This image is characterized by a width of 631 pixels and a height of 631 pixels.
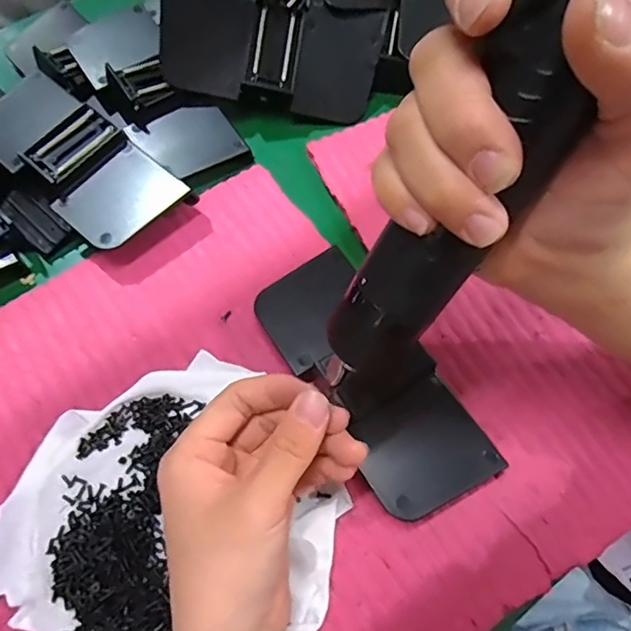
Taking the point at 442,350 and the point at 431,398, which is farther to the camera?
the point at 442,350

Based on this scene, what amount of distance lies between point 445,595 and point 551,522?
7.1 centimetres

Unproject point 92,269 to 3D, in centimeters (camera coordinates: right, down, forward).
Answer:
(-15.0, -3.1, 35.9)

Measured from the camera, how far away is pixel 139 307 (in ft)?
1.148

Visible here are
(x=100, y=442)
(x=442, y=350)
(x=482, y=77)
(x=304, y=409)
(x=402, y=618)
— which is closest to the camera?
(x=482, y=77)

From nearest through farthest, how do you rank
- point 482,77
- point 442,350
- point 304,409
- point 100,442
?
point 482,77 < point 304,409 < point 100,442 < point 442,350

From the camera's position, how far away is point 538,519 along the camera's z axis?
0.968ft

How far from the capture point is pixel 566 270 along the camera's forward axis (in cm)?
19.0

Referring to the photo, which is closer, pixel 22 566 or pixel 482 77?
pixel 482 77

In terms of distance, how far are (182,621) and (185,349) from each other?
160 millimetres

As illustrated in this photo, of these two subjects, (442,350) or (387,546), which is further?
(442,350)

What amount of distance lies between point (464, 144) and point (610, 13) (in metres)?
0.043

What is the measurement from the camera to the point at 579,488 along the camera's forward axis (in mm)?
304

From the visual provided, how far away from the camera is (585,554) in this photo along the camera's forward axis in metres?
0.287

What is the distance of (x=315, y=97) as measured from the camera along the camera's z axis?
0.418 m

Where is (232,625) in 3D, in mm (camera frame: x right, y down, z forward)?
(-32, 122, 210)

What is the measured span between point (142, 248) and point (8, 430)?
0.139m

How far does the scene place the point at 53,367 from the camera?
0.330 metres

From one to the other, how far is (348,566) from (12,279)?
11.13 inches

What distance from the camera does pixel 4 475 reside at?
0.303m

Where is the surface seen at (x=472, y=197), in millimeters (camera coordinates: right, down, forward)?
(45, -34, 154)

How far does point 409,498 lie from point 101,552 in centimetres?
16.1

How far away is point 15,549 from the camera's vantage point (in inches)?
11.06
